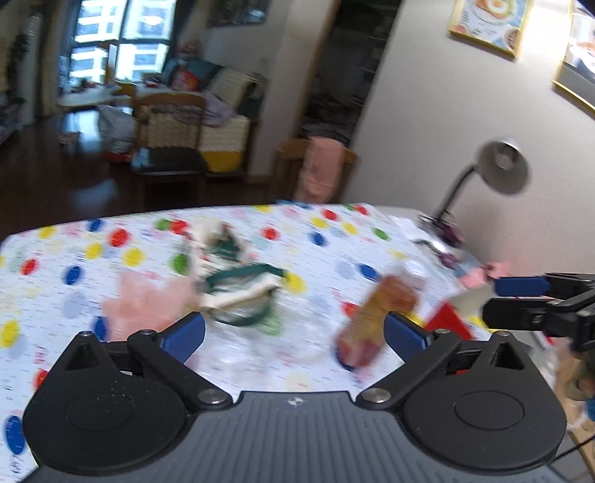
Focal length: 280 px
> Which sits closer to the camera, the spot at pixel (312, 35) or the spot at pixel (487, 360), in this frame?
The spot at pixel (487, 360).
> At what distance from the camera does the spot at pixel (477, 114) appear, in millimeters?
693 millimetres.
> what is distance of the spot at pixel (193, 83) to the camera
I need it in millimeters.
2361 millimetres.
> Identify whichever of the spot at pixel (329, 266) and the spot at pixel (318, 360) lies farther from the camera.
The spot at pixel (329, 266).
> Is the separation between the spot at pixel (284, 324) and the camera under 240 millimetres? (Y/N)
N.
